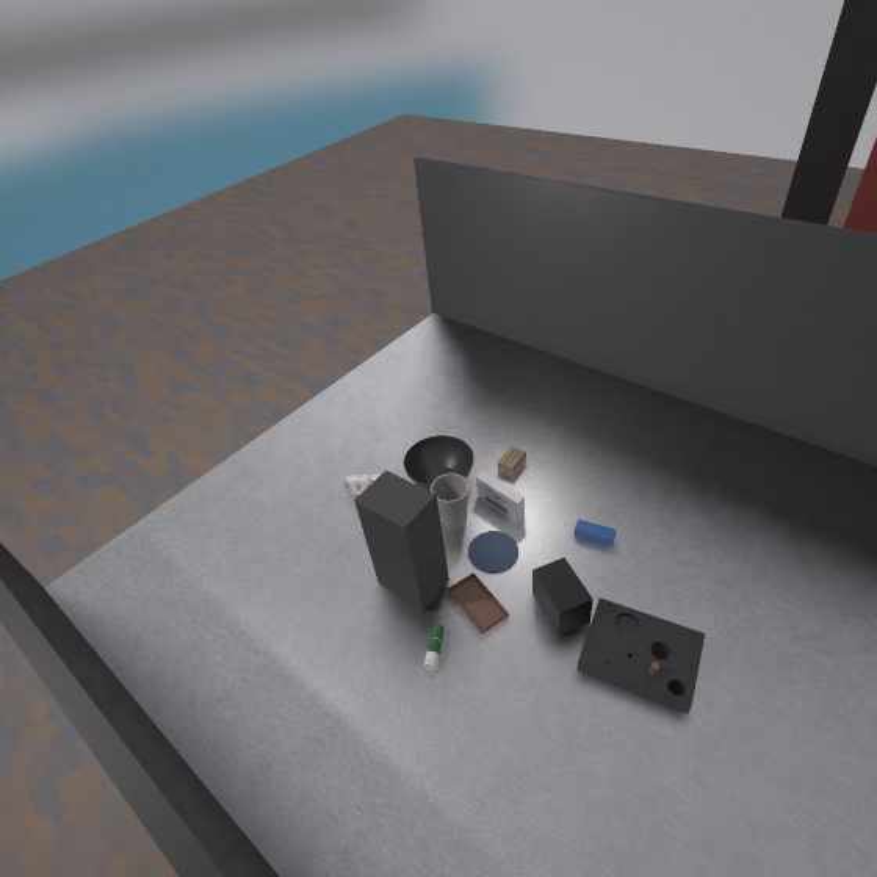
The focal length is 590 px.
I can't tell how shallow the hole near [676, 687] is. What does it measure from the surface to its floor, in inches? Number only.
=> 1
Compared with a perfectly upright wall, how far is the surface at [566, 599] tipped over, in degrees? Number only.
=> 89
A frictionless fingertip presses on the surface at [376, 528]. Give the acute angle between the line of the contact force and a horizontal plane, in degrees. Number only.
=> 0
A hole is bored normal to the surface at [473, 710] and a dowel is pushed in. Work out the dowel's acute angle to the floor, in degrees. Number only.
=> 90
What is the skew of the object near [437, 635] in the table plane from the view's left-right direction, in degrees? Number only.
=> 80
